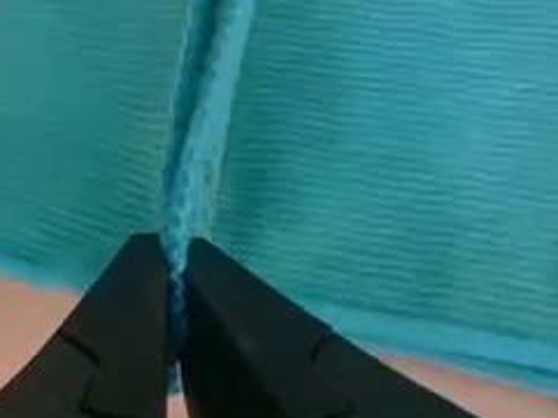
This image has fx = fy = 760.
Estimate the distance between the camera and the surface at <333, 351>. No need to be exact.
76 mm
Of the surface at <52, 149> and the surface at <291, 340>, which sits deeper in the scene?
the surface at <52, 149>
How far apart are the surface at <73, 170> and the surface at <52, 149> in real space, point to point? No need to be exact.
7 mm
